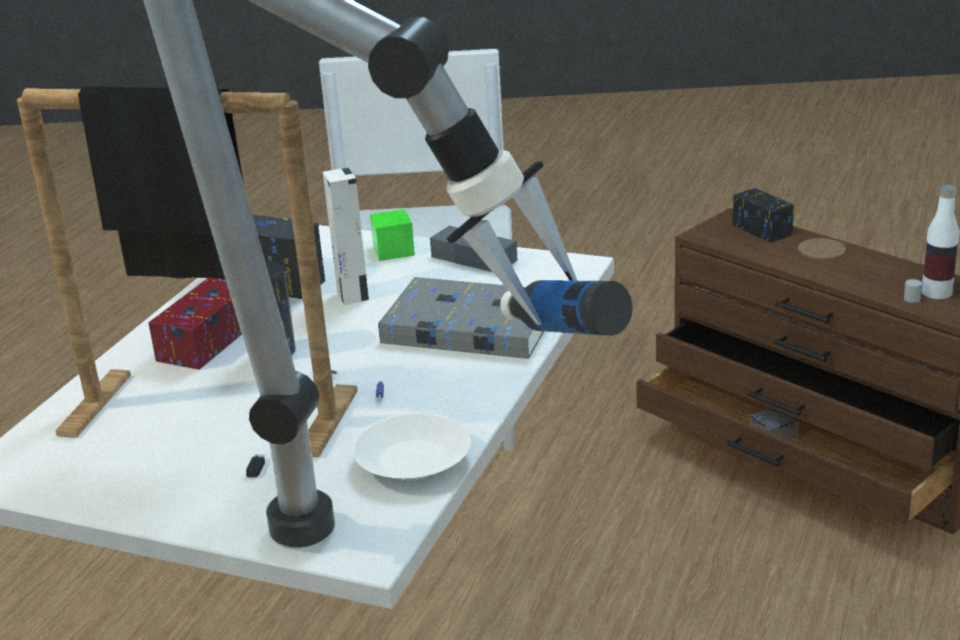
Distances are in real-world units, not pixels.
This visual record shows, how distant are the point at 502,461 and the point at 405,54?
2.071m

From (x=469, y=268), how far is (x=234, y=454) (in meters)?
0.582

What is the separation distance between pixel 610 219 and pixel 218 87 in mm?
1923

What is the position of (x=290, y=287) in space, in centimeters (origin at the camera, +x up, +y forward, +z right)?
(5.0, 210.0, -29.0)

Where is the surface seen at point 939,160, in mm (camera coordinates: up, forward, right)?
(542, 4663, 1562)

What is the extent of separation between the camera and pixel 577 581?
280.2 centimetres

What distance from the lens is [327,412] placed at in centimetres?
176.0

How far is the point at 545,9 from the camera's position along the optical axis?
5327 mm

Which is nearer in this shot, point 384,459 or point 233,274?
point 233,274

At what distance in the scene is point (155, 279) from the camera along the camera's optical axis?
4191 mm

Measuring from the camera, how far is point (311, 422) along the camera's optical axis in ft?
5.856

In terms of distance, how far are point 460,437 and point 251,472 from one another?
0.259m

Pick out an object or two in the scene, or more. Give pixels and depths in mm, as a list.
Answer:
- box (195, 326): 1903 mm
- book (456, 319): 1945 mm

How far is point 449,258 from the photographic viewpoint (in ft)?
7.172

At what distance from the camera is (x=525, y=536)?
115.95 inches

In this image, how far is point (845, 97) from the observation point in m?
5.274

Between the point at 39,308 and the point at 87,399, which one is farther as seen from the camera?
the point at 39,308

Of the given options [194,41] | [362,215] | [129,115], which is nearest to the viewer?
[194,41]
